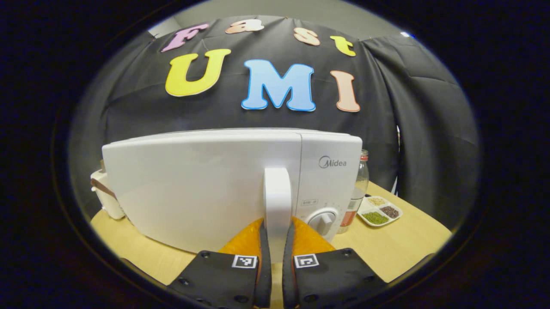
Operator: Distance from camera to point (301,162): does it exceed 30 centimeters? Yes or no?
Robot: No.
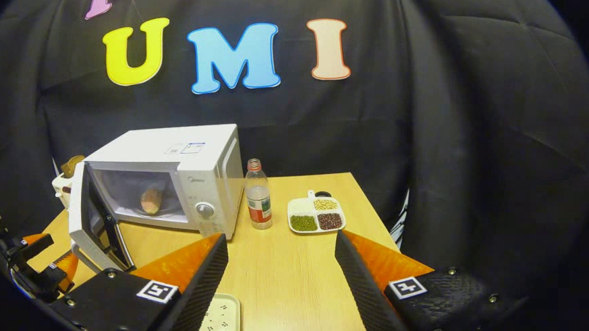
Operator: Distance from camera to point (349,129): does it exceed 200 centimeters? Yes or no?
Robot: No.
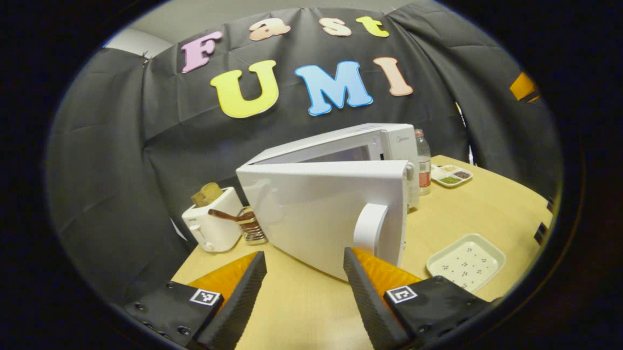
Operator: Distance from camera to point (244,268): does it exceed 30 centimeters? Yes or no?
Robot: No.
